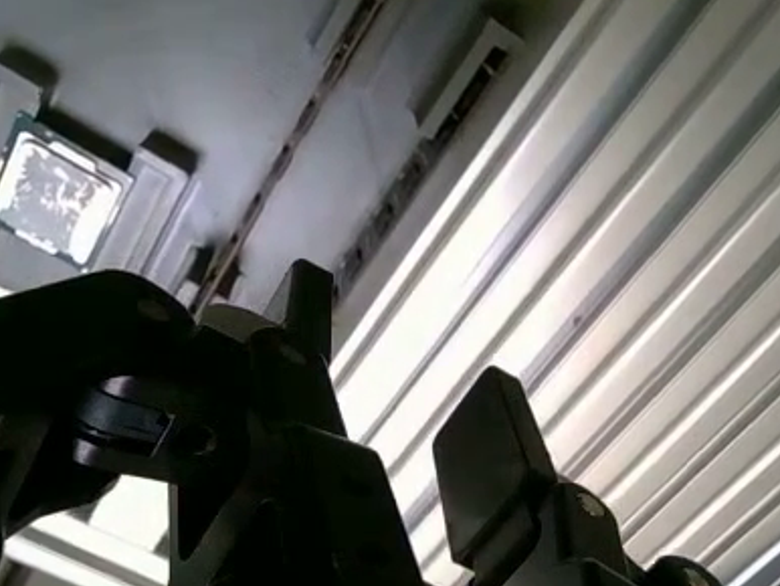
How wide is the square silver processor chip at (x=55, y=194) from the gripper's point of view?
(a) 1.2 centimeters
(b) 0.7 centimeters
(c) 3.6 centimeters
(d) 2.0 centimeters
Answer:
(c)
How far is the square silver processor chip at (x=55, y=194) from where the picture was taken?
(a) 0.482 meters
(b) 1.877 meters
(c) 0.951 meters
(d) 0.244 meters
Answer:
(d)
